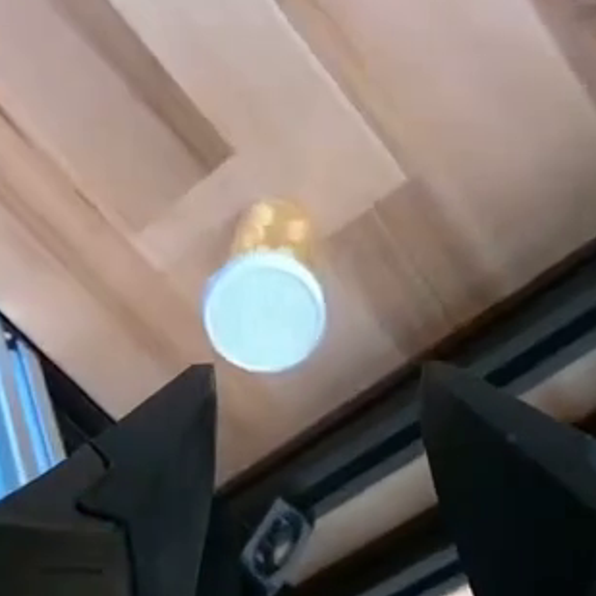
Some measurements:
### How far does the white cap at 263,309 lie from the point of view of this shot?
14.0 cm, roughly.

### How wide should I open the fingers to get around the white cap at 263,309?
About 2.7 cm, judging by the image.

